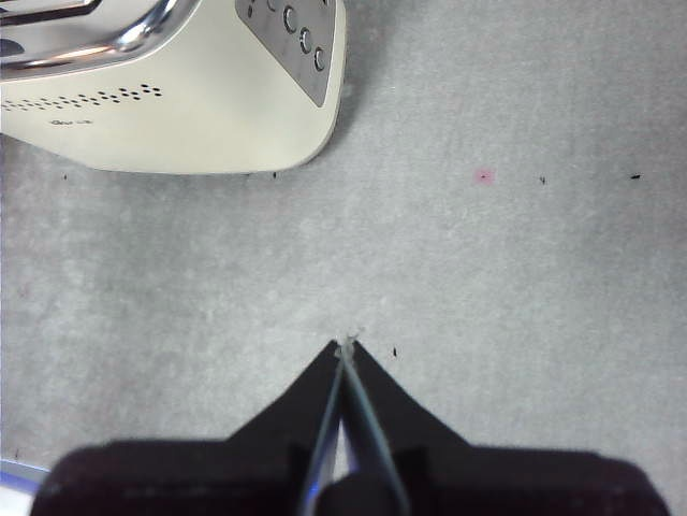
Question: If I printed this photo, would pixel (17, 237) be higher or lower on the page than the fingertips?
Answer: In the photo, pixel (17, 237) appears higher than the fingertips.

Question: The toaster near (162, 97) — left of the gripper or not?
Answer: Yes

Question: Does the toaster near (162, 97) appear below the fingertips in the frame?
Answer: No.

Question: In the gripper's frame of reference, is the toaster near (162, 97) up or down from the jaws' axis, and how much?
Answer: Move 5.8 cm up.

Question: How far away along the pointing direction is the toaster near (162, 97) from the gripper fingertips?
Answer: I'd say 14.3 cm.

